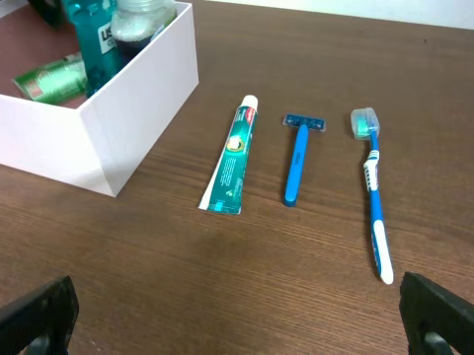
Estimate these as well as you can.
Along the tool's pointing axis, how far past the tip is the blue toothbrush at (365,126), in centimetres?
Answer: 24.4
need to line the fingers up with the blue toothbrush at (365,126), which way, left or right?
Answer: right
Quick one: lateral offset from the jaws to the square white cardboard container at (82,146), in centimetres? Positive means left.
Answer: +10.9
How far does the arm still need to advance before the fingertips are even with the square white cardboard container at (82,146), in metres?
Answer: 0.149
